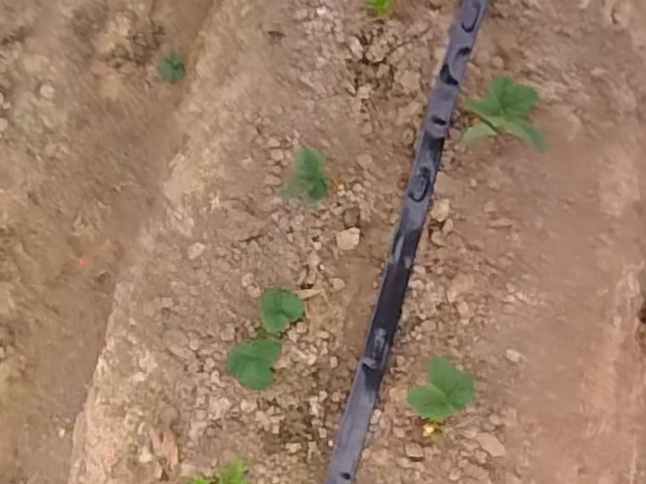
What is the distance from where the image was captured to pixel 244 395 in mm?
597

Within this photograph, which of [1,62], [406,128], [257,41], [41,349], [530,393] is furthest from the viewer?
[1,62]

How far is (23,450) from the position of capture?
87.7cm

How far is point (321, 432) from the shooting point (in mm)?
579

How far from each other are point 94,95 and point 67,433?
19.94 inches

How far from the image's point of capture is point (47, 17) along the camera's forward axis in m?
1.05

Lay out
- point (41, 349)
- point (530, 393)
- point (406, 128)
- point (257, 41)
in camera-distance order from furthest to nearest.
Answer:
point (41, 349) > point (257, 41) > point (406, 128) > point (530, 393)

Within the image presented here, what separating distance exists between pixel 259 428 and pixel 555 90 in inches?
16.73

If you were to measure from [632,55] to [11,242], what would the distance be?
0.86 m

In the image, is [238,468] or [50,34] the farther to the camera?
[50,34]

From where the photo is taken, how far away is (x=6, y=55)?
1.03 m

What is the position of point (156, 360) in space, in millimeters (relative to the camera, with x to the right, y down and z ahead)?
(-159, 113, 629)

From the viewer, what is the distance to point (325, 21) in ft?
2.18

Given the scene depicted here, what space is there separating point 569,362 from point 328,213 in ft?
0.86

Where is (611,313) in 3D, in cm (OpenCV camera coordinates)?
(29.8, 7.4, 67.7)

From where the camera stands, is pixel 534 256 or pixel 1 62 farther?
pixel 1 62

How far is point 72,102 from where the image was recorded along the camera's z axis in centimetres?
101.3

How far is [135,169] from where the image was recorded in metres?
0.94

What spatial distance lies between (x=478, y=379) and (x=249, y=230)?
0.25 metres

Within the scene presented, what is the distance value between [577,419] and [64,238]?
2.370 feet

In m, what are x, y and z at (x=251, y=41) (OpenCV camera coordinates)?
(-0.081, -0.228, 0.737)

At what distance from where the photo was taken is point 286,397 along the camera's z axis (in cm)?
59.4

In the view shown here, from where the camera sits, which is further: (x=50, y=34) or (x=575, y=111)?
(x=50, y=34)
